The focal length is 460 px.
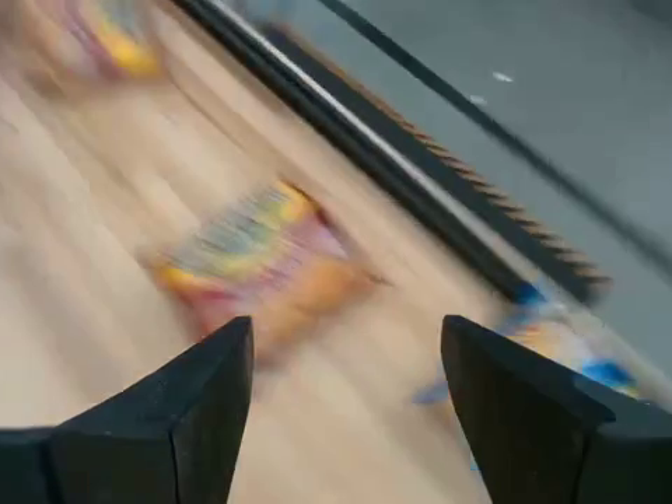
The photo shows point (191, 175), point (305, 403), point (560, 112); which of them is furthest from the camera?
point (560, 112)

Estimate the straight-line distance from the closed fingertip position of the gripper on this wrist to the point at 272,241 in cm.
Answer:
21.5

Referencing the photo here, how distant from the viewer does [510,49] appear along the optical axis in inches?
71.19

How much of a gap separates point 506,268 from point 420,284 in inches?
2.66

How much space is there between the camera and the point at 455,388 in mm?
99

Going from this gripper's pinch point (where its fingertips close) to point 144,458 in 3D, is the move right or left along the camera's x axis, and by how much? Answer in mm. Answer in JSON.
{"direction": "left", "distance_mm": 25}

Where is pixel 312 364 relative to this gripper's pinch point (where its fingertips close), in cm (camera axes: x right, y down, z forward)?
(-2.1, 5.9, 20.8)

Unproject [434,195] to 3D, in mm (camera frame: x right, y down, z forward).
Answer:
(80, -46, 378)

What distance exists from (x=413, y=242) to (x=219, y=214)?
0.16 m

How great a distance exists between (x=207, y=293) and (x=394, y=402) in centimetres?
14.7

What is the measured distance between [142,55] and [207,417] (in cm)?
41.3

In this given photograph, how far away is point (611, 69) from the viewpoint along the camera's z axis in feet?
6.04

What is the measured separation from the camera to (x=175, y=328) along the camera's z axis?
31.4cm

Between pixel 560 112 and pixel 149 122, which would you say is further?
pixel 560 112

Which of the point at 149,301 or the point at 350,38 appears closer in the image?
the point at 149,301

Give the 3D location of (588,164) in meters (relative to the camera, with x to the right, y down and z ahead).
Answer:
(0.862, -0.299, 1.602)

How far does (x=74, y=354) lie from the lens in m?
0.30

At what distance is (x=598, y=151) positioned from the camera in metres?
1.64

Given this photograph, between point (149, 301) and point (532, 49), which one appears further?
point (532, 49)

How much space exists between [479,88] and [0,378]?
67.78 inches

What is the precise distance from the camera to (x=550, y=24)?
1.91 metres

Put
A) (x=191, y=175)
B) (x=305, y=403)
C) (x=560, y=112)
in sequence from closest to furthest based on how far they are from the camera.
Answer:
(x=305, y=403) < (x=191, y=175) < (x=560, y=112)

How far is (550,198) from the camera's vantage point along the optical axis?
1.51 meters

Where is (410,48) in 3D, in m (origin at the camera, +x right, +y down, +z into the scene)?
(0.278, -0.765, 1.727)

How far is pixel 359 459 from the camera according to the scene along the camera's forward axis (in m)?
0.29

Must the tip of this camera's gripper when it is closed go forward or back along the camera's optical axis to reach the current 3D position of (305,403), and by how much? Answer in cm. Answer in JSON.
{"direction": "forward", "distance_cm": 19.5}

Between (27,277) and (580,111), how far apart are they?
186.6 cm
